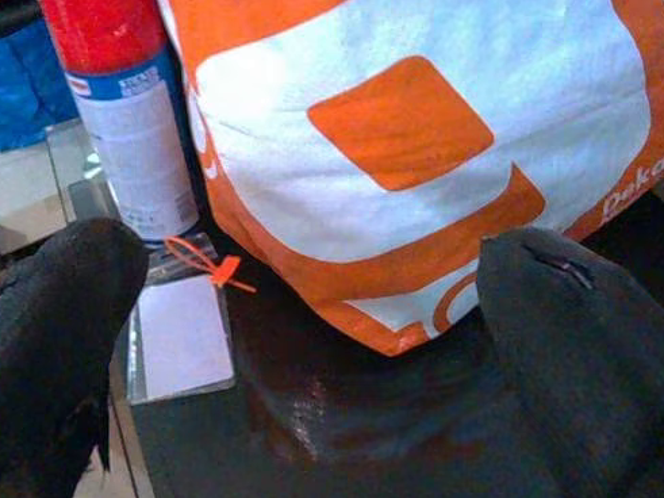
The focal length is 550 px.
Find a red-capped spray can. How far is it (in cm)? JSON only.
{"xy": [100, 8], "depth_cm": 27.6}
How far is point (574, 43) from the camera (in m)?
0.219
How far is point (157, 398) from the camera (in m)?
0.317
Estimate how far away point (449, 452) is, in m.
0.286
